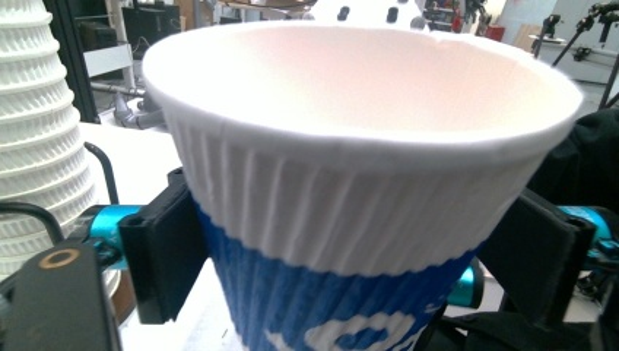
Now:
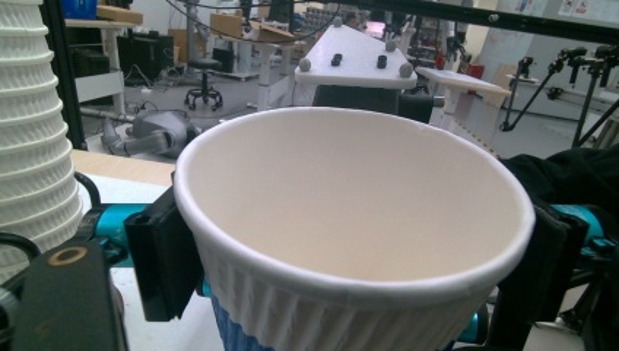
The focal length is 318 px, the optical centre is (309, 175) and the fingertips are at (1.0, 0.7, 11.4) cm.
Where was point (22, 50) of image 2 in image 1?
[17, 11]
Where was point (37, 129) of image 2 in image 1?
[42, 96]
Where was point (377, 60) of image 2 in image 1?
[387, 13]
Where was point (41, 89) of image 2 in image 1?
[42, 54]
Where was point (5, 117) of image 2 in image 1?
[7, 84]
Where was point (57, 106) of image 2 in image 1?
[61, 72]
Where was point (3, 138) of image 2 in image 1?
[7, 105]
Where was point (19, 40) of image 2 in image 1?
[13, 0]
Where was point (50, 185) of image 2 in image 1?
[60, 154]
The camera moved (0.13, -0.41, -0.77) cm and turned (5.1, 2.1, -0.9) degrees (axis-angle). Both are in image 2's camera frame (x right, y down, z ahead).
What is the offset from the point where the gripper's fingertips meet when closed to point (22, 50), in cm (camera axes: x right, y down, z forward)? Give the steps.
Match in image 1: (17, 11)
Lens distortion: small
With the camera's turn undone = (17, 11) rotated by (-5.1, -2.1, 0.9) degrees = (10, 36)
Disparity in y = 36 − 50 = -14 px
Pixels from centre = 36 − 175 = -139 px
Depth = (focal length × move down − pixels from centre × move ahead) / disparity = (318 × (-0.41) − (-139) × (-0.77)) / (-14) = (-130.38 − 107.03) / (-14) = -237.41 / (-14) = 17.0 cm
Right of the camera ≈ -15.5 cm
Down from the camera ≈ -6.7 cm
Offset = (right, down, depth) − fingertips = (-15.5, -6.7, 17.0) − (1.0, 0.7, 11.4) = (-16.5, -7.4, 5.6) cm
Would closing now pinch that exact spot? no
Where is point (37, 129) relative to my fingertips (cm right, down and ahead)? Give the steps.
Match in image 1: (42, 96)
Lens distortion: small
With the camera's turn undone = (42, 96) rotated by (-5.1, -2.1, 0.9) degrees = (28, 119)
Disparity in y = 119 − 129 = -10 px
Pixels from centre = 119 − 175 = -56 px
Depth = (focal length × move down − pixels from centre × move ahead) / disparity = (318 × (-0.41) − (-56) × (-0.77)) / (-10) = (-130.38 − 43.12) / (-10) = -173.5 / (-10) = 17.4 cm
Right of the camera ≈ -15.1 cm
Down from the camera ≈ -2.5 cm
Offset = (right, down, depth) − fingertips = (-15.1, -2.5, 17.4) − (1.0, 0.7, 11.4) = (-16.1, -3.2, 6.0) cm
Would closing now pinch that exact spot? no
